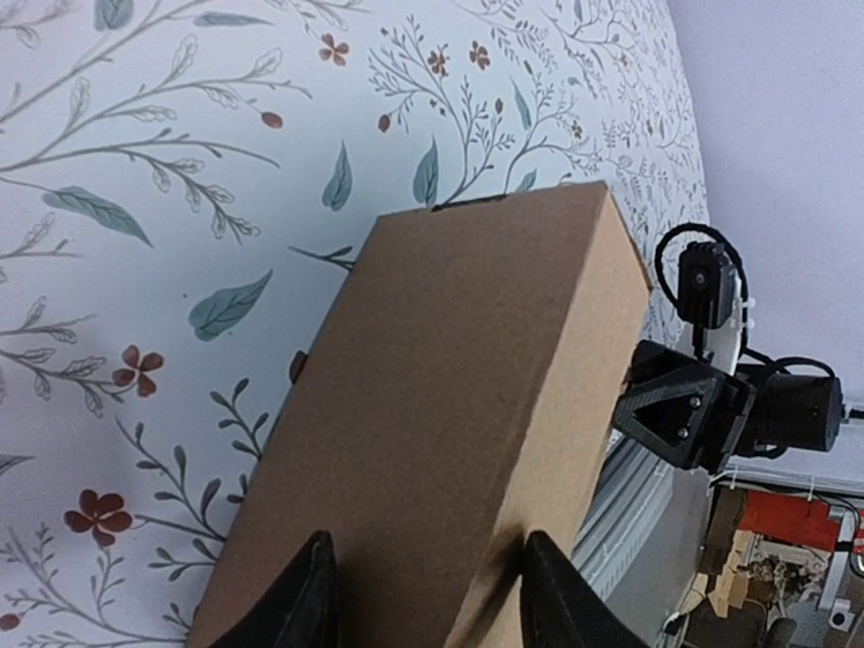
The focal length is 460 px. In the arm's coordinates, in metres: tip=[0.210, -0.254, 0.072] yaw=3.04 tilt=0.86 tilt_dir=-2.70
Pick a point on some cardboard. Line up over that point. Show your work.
Cardboard: at (439, 432)
Spot straight below the gripper: (429, 555)
Error right in the picture ≈ 0.008 m
Error up in the picture ≈ 0.026 m
Picture right, in the arm's axes = (cos(yaw), sin(yaw)) = (cos(3.04), sin(3.04)) = (-0.995, 0.101)
Picture up, in the arm's axes = (-sin(yaw), cos(yaw)) = (-0.101, -0.995)
Move = error right * picture right + error up * picture up = 0.008 * (-0.995, 0.101) + 0.026 * (-0.101, -0.995) = (-0.011, -0.025) m
Target = tip + move = (0.210, -0.254) + (-0.011, -0.025) = (0.199, -0.279) m
Distance to move = sqrt((-0.011)^2 + (-0.025)^2) = 0.027 m
Lined up before moving (within 0.02 m)? 0.027 >= 0.02, so no
